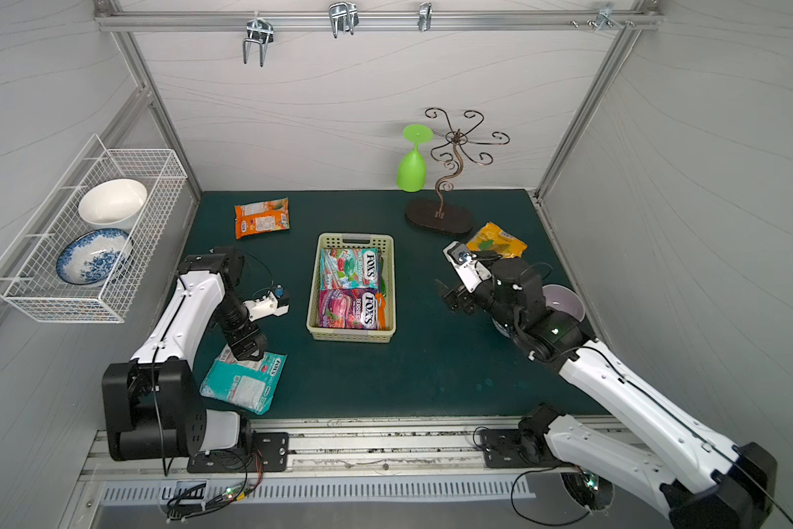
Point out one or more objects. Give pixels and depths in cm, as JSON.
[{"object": "teal candy bag back side", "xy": [251, 385], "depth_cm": 81.8}, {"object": "teal Fox's mint candy bag", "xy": [342, 268], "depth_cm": 97.0}, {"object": "purple Fox's berries candy bag", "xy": [351, 308], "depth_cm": 90.7}, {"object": "orange Fox's candy bag", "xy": [253, 217], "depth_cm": 114.7}, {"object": "pale green plastic basket", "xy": [352, 286], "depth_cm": 94.2}, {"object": "green plastic wine glass", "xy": [410, 174], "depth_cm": 97.7}]
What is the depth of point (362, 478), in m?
0.73
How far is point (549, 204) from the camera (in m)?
1.27
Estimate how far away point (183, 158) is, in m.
1.12
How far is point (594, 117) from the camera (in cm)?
103.1
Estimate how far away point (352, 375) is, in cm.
85.5
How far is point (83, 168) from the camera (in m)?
0.73
